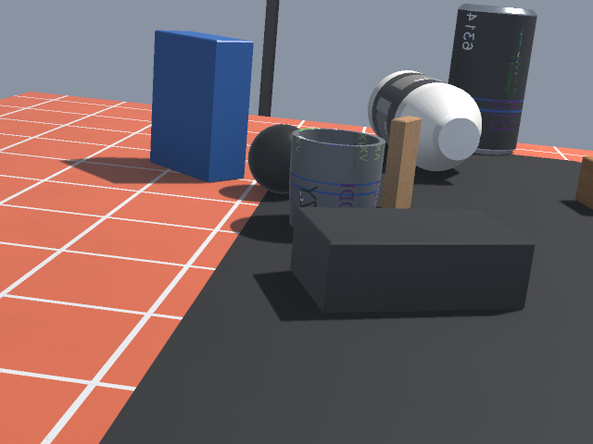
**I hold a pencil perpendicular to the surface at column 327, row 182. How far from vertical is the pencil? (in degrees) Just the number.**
88

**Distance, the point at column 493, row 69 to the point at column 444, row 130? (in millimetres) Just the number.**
145

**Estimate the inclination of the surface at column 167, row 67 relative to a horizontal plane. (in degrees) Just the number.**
90

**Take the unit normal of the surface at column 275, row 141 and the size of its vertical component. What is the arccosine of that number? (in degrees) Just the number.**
52

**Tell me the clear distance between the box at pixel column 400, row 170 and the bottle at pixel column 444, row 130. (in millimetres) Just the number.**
80

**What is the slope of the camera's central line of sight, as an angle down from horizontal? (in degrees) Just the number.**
16

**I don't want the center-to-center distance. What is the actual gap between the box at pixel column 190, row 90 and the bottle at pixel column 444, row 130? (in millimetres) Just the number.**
128

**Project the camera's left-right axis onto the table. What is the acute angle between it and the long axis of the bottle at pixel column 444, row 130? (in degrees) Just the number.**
81

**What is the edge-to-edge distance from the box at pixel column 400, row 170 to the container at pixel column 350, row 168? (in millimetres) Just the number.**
24

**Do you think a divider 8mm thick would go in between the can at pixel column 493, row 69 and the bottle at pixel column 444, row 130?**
Yes.

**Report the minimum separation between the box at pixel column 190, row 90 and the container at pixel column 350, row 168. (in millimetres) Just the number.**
81

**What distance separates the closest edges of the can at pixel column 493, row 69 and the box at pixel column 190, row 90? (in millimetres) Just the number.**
243

